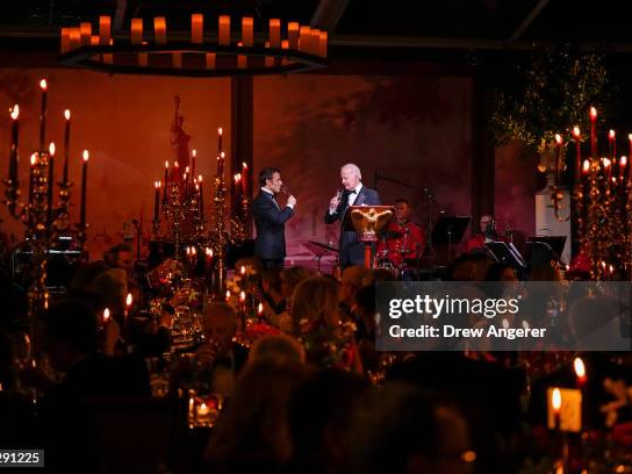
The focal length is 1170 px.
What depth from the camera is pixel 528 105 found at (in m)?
15.5

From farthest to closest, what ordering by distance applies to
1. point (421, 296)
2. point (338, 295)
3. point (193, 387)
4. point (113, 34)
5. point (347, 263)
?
point (113, 34), point (347, 263), point (421, 296), point (338, 295), point (193, 387)

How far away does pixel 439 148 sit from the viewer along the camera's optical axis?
57.2ft

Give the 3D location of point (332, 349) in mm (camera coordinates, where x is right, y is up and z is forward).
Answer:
(71, -474, 4938)

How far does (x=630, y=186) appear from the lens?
6.83m

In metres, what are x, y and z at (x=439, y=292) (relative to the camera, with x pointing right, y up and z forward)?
(0.74, -0.33, 6.95)

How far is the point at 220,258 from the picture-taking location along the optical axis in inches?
348

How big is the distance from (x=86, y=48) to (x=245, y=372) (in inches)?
221

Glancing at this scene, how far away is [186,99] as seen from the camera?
1691 centimetres

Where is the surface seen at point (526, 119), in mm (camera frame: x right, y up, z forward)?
(2801, 1566, 15527)

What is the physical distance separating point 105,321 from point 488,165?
1278cm

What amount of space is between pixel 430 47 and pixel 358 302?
1121 cm

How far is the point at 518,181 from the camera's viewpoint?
1753 centimetres

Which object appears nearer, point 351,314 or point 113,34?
point 351,314

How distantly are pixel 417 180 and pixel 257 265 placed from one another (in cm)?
917

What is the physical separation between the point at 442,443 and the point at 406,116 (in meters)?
15.3

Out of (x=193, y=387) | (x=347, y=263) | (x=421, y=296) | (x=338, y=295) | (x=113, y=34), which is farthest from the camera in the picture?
(x=113, y=34)

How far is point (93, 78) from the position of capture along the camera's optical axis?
16737 mm

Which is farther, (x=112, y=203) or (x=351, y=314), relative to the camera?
(x=112, y=203)

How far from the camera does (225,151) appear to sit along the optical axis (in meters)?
16.8

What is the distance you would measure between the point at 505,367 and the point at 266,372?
5.64 feet

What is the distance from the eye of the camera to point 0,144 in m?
16.5

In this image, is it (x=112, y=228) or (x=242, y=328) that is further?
(x=112, y=228)
